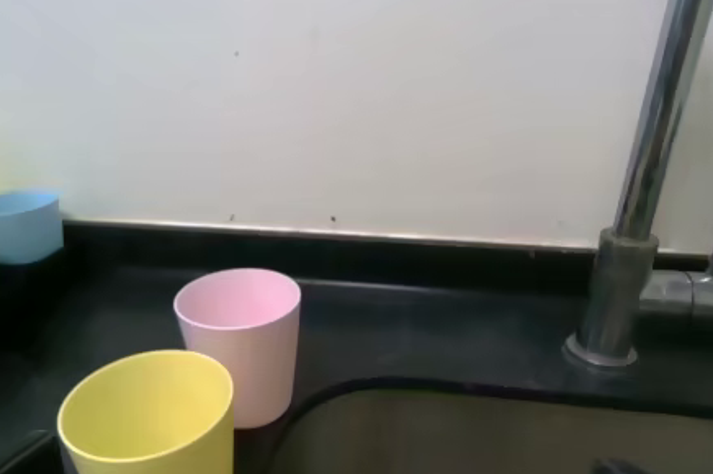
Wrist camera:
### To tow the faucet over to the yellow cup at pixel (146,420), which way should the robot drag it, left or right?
left

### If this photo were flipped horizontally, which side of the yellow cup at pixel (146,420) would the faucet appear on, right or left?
left

